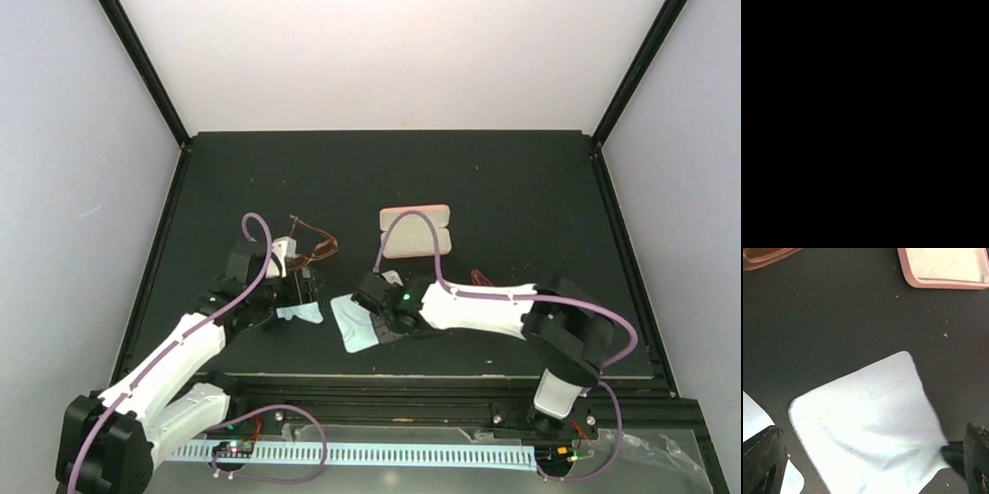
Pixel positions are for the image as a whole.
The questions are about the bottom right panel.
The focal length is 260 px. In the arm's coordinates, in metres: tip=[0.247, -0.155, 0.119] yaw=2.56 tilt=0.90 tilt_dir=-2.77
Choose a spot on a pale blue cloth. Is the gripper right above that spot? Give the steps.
Pale blue cloth: pixel (867, 434)
Going straight down, the gripper lands at: (783, 428)
Error right in the picture ≈ 0.072 m
Error up in the picture ≈ -0.006 m
Picture right, in the arm's axes = (cos(yaw), sin(yaw)) = (cos(2.56), sin(2.56)) = (-0.836, 0.549)
Picture up, in the arm's axes = (-sin(yaw), cos(yaw)) = (-0.549, -0.836)
Move = error right × picture right + error up × picture up = 0.072 × (-0.836, 0.549) + (-0.006) × (-0.549, -0.836) = (-0.057, 0.045) m
Goal = tip + move = (0.247, -0.155) + (-0.057, 0.045) = (0.190, -0.110) m
Distance to move = √((-0.057)² + 0.045²) = 0.073 m
Lined up (within 0.02 m)? 0.073 ≥ 0.02, so no
